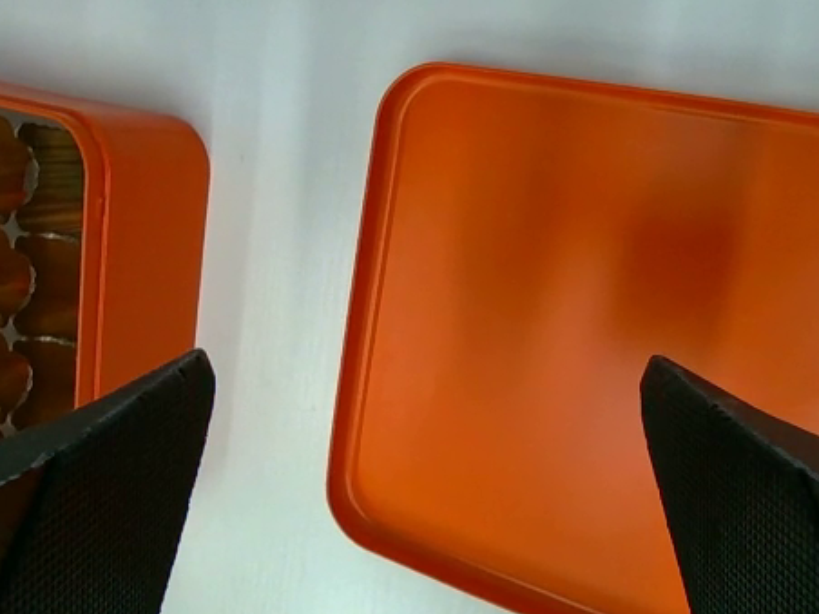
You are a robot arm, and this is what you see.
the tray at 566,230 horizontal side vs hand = right
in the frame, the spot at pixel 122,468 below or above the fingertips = below
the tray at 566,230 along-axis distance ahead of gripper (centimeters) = 8
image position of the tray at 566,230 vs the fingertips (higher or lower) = higher
